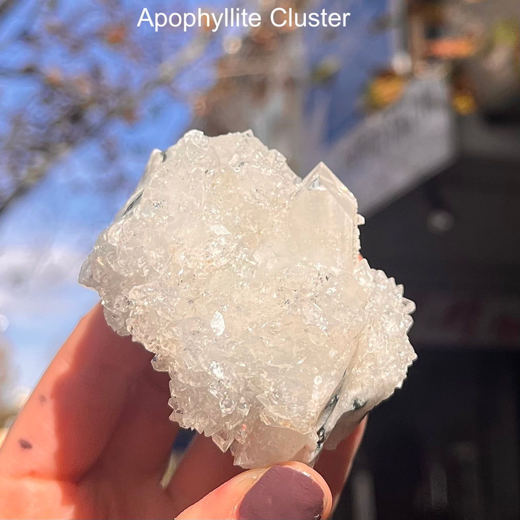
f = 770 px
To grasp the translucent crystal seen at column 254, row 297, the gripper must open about 6.1 centimetres.
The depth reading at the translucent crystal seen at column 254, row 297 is 13.9 centimetres.
